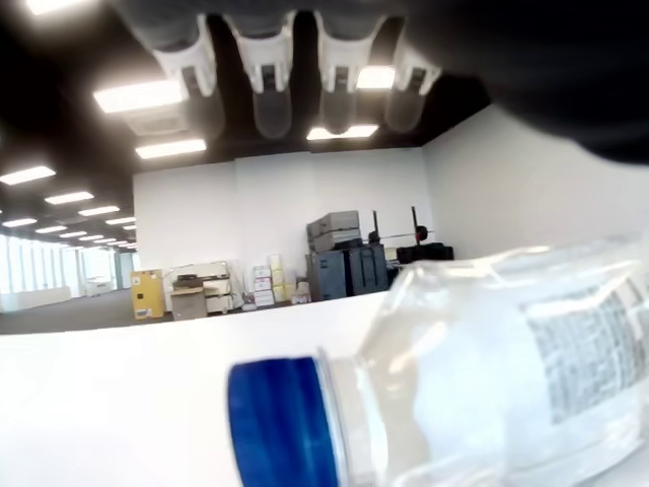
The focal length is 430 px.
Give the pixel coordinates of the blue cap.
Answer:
(283, 421)

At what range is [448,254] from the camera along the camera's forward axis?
21.090 feet

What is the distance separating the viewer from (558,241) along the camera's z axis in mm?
4168
